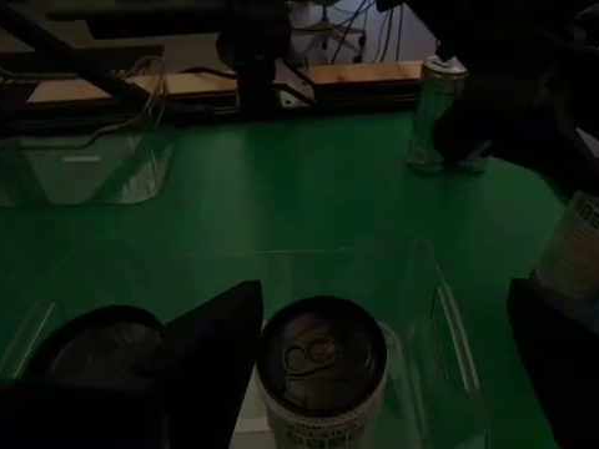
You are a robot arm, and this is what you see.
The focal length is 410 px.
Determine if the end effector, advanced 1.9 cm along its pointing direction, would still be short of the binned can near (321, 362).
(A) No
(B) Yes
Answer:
(B)
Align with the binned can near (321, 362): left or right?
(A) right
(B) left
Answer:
(B)
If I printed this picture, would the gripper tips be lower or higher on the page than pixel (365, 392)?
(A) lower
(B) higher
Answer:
(B)
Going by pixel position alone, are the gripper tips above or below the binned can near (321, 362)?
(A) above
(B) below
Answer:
(A)
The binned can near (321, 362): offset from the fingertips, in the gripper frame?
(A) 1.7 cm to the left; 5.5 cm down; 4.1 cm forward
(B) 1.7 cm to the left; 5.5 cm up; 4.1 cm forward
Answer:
(A)
